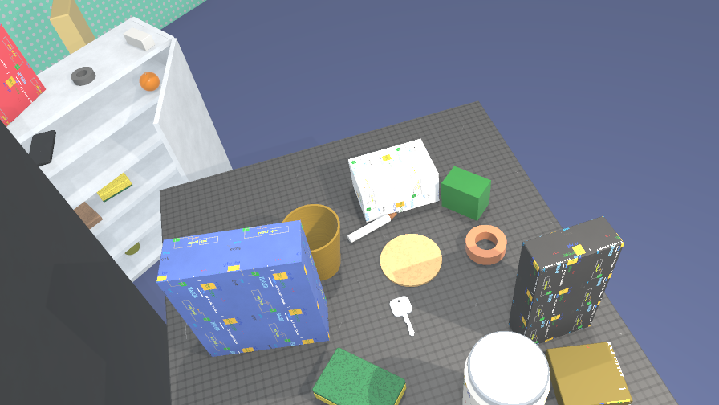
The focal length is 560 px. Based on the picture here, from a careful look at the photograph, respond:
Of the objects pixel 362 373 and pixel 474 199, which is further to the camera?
pixel 474 199

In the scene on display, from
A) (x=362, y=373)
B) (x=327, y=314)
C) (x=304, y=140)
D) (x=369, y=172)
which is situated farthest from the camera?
(x=304, y=140)

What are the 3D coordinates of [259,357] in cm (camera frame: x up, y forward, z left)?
(-21.0, 76.4, 13.5)

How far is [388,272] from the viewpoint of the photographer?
0.822 metres

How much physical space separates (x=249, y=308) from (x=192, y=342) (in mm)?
162

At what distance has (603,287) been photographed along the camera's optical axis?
65.9cm

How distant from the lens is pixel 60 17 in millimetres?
1941

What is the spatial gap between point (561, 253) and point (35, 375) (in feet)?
2.177

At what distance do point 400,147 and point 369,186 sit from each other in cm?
9.1

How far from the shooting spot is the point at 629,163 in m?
2.116

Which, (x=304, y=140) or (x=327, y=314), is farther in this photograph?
(x=304, y=140)

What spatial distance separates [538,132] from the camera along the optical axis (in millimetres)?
2275

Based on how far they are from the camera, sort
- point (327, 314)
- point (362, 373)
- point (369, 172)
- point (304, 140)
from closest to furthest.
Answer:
point (362, 373) < point (327, 314) < point (369, 172) < point (304, 140)

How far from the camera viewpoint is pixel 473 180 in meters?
0.847

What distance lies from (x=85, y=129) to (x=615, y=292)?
1.717 metres

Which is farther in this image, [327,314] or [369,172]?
[369,172]

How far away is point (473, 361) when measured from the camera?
1.862 ft

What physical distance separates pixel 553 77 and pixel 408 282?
1956mm

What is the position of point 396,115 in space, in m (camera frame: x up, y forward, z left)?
(0.376, 2.442, -0.158)

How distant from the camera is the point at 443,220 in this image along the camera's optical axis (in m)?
0.874

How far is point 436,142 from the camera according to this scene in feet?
3.224

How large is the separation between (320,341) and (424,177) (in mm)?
284

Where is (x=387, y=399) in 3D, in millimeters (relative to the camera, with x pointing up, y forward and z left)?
(-238, 682, -33)
